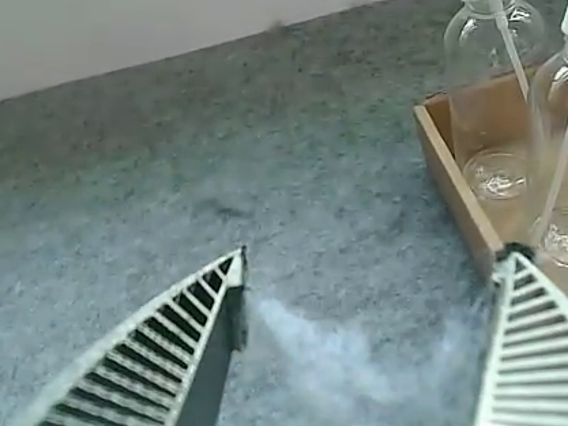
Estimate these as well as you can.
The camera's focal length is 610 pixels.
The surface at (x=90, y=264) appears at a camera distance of 34.6 cm.
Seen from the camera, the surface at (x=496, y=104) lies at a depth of 27.5 cm.
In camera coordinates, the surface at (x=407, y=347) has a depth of 26.1 cm.
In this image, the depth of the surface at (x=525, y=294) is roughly 10.7 cm.
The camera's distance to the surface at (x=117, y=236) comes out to 35.6 cm.
